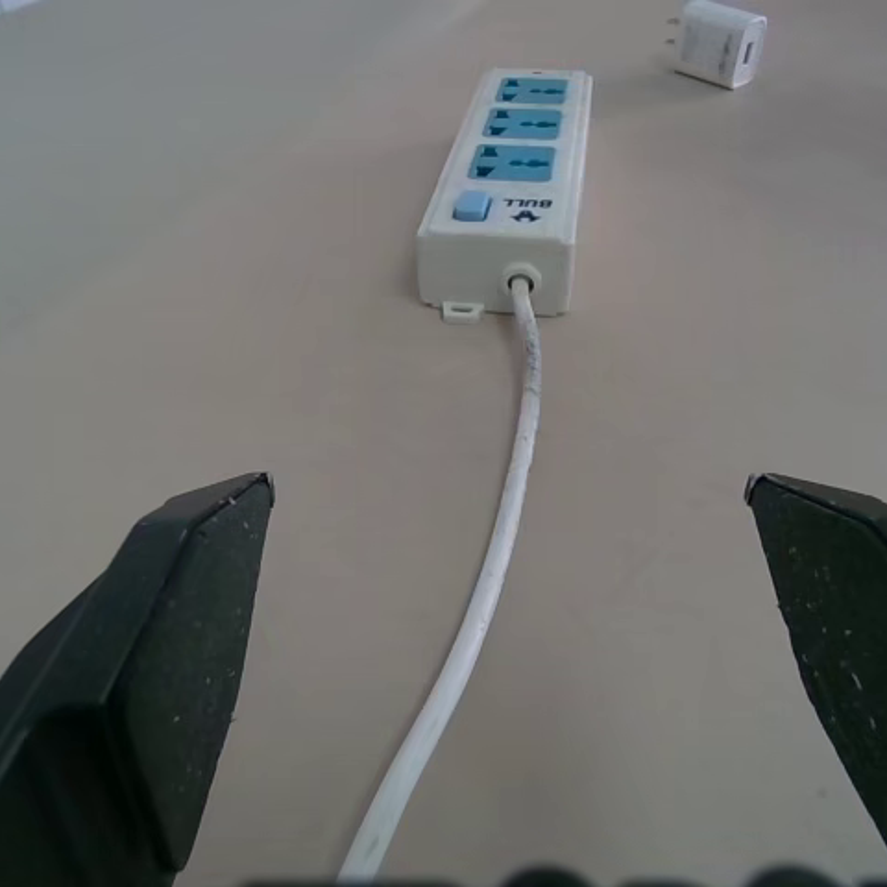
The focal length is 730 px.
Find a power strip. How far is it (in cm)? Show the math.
Position in the image: (501, 217)
Edge pixels: (437, 188), (579, 203)
Span in the image = √((579 − 437)² + (203 − 188)²) = 143 px
Actual span ≈ 5.2 cm
Distance = focal length × actual span ÷ span in the image = 730 × 5.2 ÷ 143 = 26.5 cm
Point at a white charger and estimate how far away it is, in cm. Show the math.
Position in the image: (719, 37)
Edge pixels: (679, 33), (760, 56)
Span in the image = √((760 − 679)² + (56 − 33)²) = 84 px
Actual span ≈ 4.8 cm
Distance = focal length × actual span ÷ span in the image = 730 × 4.8 ÷ 84 = 41.7 cm
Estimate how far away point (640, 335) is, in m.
0.253
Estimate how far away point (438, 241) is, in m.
0.251
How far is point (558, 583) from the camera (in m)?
0.177
